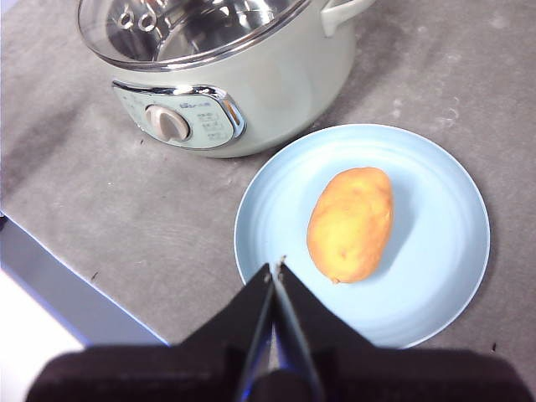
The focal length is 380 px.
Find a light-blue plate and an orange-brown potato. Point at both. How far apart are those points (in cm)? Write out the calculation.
Light-blue plate: pixel (444, 276), depth ≈ 28.9 cm
Orange-brown potato: pixel (351, 223), depth ≈ 26.9 cm
Offset in the image plane ≈ 8.5 cm
Depth offset = 28.9 - 26.9 = 2.0 cm
Distance = √(offset in the image plane² + depth offset²) = √(8.5² + 2.0²) = 8.7 cm
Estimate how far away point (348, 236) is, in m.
0.267
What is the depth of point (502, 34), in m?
0.390
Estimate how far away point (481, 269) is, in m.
0.270
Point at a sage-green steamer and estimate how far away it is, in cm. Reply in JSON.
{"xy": [276, 93], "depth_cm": 31.4}
